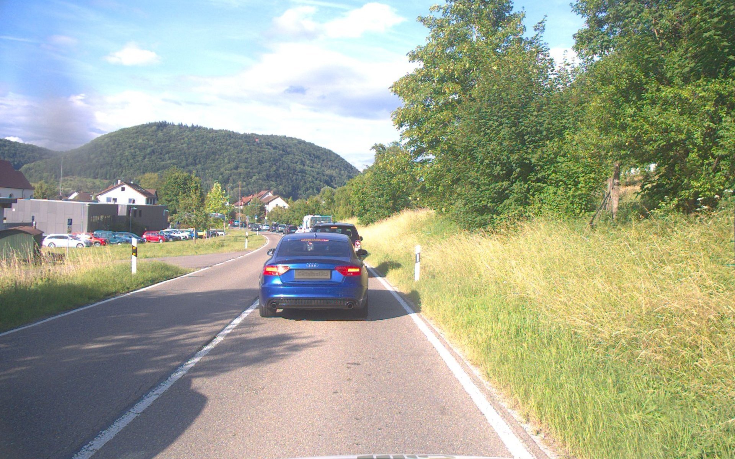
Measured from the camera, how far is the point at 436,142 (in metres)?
33.7

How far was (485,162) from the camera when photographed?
23.5 metres

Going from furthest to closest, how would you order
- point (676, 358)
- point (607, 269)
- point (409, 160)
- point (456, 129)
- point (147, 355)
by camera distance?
1. point (409, 160)
2. point (456, 129)
3. point (607, 269)
4. point (147, 355)
5. point (676, 358)

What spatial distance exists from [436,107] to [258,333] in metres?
22.8

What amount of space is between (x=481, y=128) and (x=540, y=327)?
16523 millimetres

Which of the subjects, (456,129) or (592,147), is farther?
(456,129)

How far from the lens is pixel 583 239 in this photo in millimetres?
14287

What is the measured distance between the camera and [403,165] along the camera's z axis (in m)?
33.5

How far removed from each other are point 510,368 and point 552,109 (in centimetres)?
1830

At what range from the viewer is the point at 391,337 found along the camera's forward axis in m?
8.62

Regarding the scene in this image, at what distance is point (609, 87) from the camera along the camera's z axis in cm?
1217

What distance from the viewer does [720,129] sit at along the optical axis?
11868 millimetres

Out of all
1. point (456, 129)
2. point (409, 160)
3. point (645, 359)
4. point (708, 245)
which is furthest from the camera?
point (409, 160)

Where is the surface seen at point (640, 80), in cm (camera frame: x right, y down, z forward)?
(532, -276, 1232)

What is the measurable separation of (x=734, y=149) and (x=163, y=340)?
10.1 m

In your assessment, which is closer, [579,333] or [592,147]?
[579,333]

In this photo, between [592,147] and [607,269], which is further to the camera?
[592,147]

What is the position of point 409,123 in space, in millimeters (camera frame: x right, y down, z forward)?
(1775, -4844, 30685)

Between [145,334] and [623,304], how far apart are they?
667 centimetres

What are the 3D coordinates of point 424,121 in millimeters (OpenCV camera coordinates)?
(2535, -4921, 30586)

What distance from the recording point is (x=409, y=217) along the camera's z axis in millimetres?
53973

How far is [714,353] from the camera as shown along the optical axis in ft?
18.9

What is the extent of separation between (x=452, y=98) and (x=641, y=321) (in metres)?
24.5
